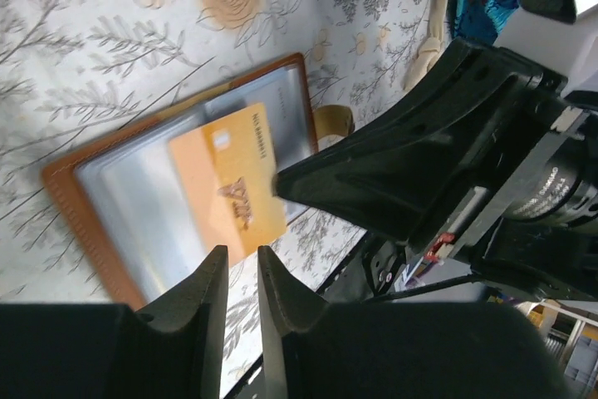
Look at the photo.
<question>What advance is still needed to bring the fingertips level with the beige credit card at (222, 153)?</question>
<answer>Roughly 0.053 meters ahead of the tips.</answer>
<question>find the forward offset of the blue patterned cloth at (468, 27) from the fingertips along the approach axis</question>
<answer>It's 0.259 meters.</answer>
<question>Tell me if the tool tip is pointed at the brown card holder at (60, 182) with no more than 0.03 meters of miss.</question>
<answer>No.</answer>
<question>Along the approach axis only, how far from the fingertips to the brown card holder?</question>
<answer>0.019 meters from the fingertips.</answer>
